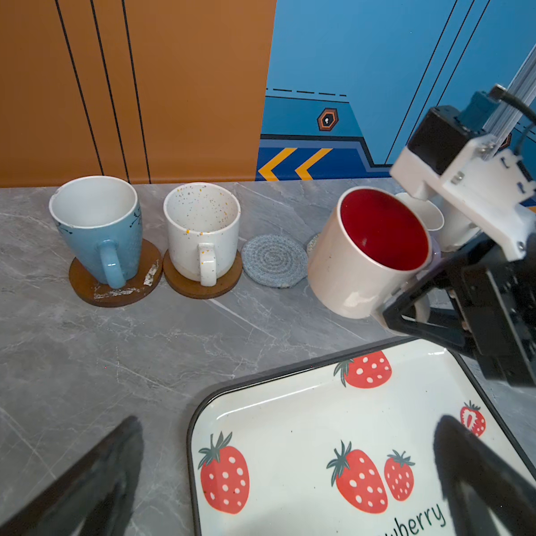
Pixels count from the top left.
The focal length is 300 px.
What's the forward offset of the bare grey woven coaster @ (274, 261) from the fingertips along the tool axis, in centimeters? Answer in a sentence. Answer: Ignoring sideways offset, the bare grey woven coaster is ahead of the fingertips along the gripper's pointing direction by 35.9 cm.
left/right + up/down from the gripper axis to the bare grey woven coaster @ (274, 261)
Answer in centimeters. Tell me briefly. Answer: It's 2.0 cm to the left and 12.0 cm down.
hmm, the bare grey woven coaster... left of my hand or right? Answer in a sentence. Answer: The bare grey woven coaster is positioned to the gripper's left.
